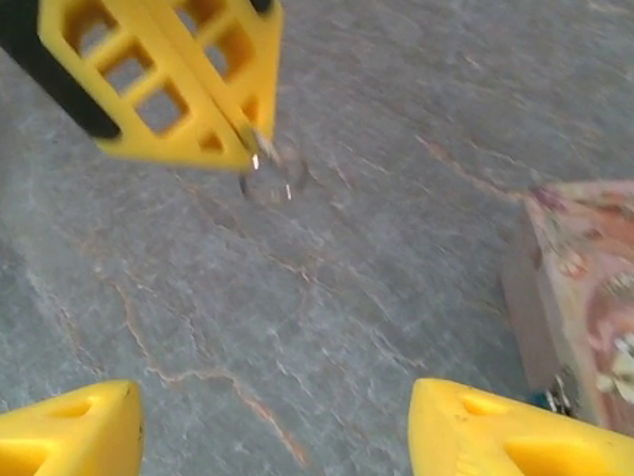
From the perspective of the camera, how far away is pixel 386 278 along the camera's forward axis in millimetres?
420

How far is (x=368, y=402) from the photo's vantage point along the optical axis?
0.369 m

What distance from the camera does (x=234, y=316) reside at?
0.406 meters

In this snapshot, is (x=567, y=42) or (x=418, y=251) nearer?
(x=418, y=251)

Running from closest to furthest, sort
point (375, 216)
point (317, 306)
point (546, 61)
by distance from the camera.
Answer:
point (317, 306)
point (375, 216)
point (546, 61)

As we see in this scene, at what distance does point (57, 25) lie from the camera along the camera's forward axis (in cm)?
9.9

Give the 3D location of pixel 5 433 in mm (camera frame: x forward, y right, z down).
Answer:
(72, -40, 25)

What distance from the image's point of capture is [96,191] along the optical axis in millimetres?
480

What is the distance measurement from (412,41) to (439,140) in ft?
0.477

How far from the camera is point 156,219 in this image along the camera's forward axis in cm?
45.9

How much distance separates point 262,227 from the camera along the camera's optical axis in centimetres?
45.1

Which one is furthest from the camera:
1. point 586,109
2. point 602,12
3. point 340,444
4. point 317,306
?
point 602,12

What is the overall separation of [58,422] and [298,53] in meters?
0.551

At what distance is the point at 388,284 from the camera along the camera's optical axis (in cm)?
41.8

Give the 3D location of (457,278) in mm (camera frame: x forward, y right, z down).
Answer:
(418, 99, 28)

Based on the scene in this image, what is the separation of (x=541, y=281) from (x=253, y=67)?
253 mm

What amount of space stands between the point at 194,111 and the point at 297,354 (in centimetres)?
28.8

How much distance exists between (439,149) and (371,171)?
6.3 cm

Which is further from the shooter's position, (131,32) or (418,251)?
(418,251)

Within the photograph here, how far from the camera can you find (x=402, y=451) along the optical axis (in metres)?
0.351

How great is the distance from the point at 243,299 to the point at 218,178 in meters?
0.122

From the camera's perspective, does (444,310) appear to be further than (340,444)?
Yes

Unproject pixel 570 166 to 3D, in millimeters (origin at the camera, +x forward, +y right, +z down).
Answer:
(475, 206, -59)
